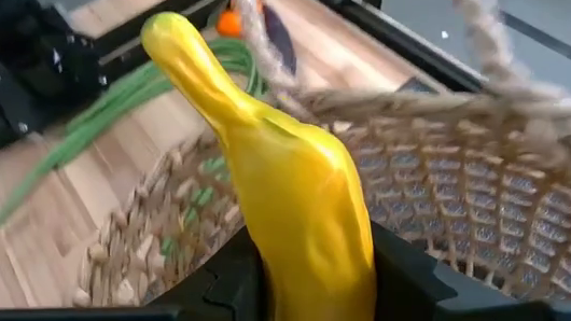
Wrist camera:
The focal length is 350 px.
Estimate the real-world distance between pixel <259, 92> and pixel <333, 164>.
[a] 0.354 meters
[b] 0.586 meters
[a]
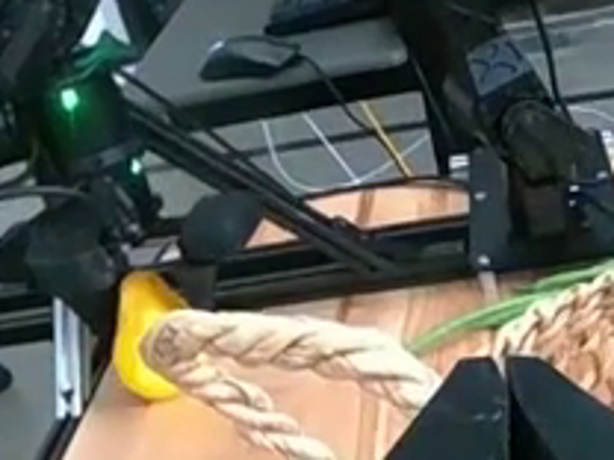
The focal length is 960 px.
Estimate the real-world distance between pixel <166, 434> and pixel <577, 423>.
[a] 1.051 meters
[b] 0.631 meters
[b]
